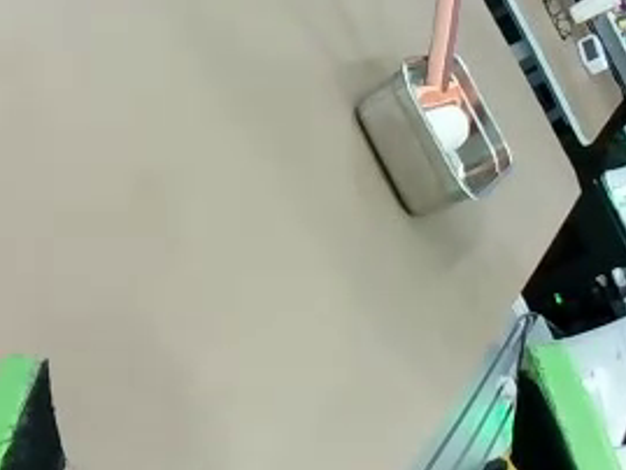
The distance from the point at [347, 247] to the tin at [406, 159] is 11 cm.
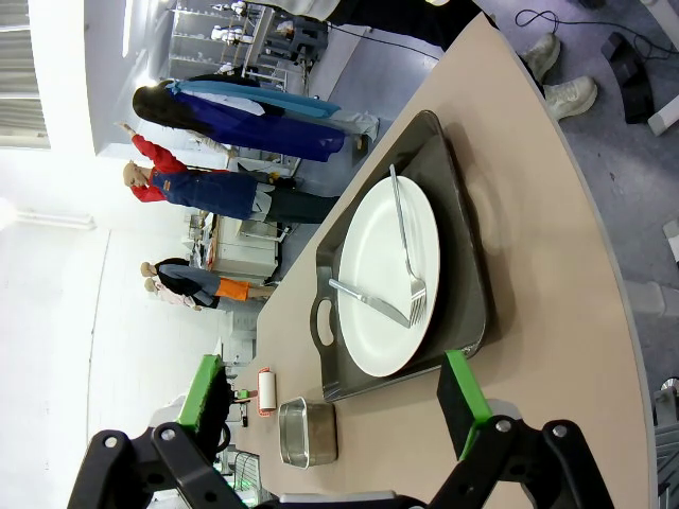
The distance from the plate at [377, 255] to the tabletop at [553, 265] is 28 cm.
